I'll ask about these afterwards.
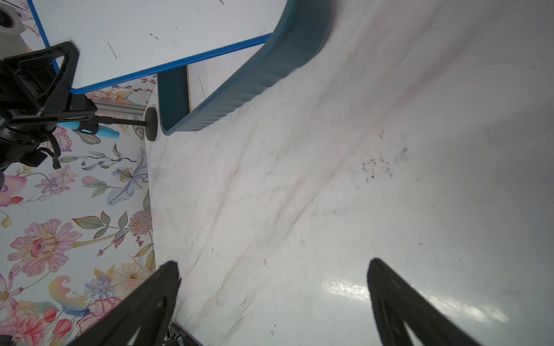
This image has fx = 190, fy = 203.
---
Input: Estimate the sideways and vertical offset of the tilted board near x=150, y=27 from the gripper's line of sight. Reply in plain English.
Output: Move 0.126 metres left and 0.119 metres up.
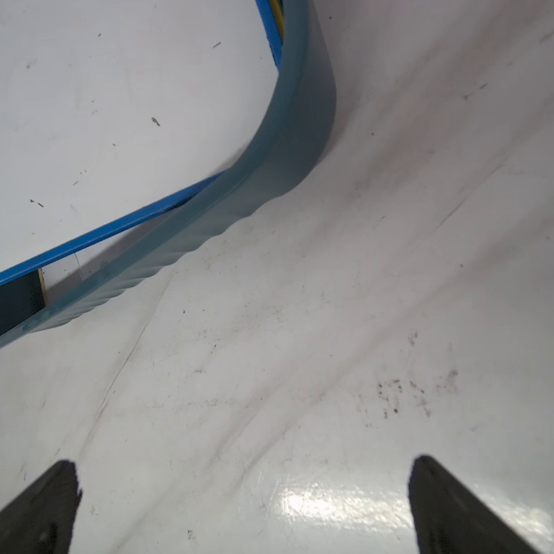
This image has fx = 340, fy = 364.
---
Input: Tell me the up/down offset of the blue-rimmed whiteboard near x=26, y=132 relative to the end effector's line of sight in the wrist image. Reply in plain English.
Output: Offset is 0.078 metres up.
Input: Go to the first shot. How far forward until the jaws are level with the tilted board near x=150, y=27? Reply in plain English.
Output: Estimated 0.174 metres.
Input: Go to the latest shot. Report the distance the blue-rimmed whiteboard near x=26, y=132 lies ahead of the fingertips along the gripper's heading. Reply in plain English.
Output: 0.151 metres or so.
